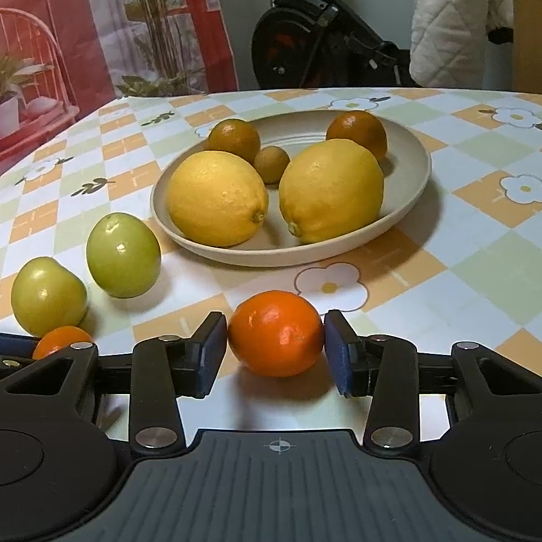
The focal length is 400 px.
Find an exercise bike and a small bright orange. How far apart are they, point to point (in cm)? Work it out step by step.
Exercise bike: pixel (309, 42), depth: about 118.8 cm
Small bright orange: pixel (276, 329), depth: about 13.3 cm
Offset across the image: about 63.8 cm
Depth offset = 118.8 - 13.3 = 105.5 cm
Total distance = sqrt(offset across the image^2 + depth offset^2) = sqrt(63.8^2 + 105.5^2) = 123.3 cm
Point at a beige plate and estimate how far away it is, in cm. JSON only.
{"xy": [405, 165], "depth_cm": 27.1}
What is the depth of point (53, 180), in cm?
41.3
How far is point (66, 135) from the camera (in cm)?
55.4
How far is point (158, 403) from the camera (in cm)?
6.6
